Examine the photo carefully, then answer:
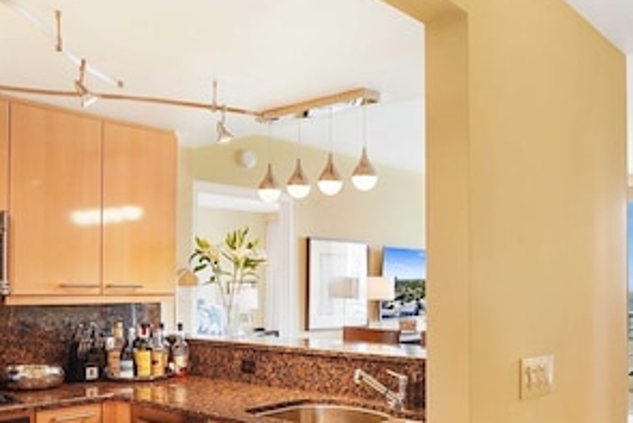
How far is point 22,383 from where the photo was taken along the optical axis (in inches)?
141

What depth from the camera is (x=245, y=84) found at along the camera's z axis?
3.42 m

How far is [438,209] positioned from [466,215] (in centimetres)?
9

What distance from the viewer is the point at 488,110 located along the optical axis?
1.82 metres

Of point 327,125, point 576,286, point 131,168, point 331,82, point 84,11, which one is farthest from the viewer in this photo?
point 327,125

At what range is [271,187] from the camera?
3.94 m

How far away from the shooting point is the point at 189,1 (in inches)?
98.4

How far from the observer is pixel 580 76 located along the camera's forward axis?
227 centimetres

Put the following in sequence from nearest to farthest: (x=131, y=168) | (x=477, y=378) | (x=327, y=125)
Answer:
(x=477, y=378), (x=131, y=168), (x=327, y=125)

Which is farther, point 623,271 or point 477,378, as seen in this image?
point 623,271

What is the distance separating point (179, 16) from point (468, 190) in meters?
1.40

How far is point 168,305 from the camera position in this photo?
14.5 ft

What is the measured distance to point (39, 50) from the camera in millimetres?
3055

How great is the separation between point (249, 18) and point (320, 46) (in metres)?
0.36

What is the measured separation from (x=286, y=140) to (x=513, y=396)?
385cm

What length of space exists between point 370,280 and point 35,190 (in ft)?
10.5

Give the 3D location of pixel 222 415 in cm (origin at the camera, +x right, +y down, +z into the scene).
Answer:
(-37, 82, 273)

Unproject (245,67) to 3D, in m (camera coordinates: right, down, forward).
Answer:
(-0.29, -0.62, 3.17)

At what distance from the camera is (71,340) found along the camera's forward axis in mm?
3957

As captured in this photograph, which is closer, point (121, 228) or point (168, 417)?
point (168, 417)

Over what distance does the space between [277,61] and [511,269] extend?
1.61 meters

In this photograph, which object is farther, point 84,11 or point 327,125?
point 327,125

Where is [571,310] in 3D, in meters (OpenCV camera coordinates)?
(0.85, 0.32, 2.14)
